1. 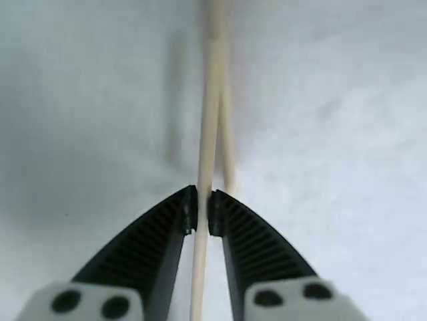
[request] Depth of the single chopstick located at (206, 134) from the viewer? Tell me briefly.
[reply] Depth: 0.121 metres.
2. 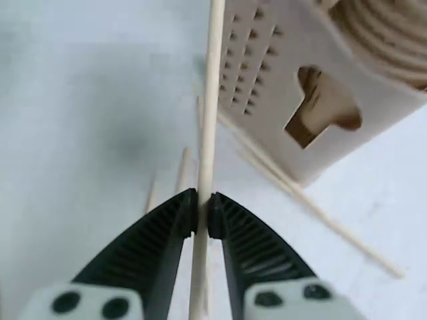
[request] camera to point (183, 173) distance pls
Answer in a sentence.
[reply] The depth is 0.272 metres.
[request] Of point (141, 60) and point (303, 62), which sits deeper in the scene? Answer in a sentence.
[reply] Point (141, 60), it's more distant.
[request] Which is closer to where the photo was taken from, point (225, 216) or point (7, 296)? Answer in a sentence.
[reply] I'd say point (225, 216).
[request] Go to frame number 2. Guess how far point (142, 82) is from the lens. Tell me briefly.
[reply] Roughly 0.294 metres.
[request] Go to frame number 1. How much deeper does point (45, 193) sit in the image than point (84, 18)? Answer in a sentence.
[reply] That's about 0.029 metres.
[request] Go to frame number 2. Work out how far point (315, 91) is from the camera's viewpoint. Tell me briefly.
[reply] About 0.178 metres from the camera.
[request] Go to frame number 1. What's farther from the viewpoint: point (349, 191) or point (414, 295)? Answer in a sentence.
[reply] Point (414, 295) is the more distant one.
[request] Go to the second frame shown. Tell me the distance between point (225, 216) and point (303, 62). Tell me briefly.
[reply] About 0.101 metres apart.
